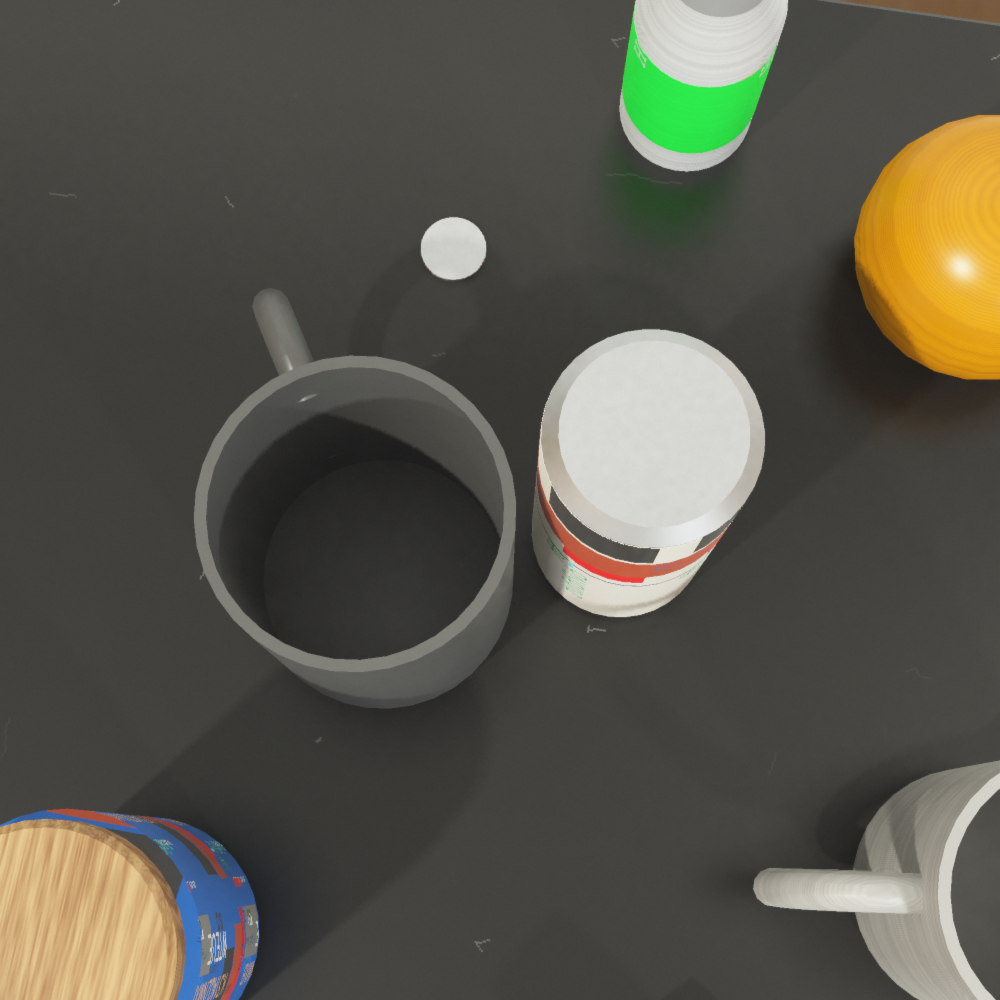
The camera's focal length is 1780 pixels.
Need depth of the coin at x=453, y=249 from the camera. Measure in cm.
56.4
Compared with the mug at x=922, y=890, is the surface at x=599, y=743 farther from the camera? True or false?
true
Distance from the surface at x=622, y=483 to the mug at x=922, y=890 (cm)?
12.8
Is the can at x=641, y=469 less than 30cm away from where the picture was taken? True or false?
false
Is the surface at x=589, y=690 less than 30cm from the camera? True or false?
false
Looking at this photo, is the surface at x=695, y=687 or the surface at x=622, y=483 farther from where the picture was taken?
surface at x=695, y=687
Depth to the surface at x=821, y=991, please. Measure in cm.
52.2
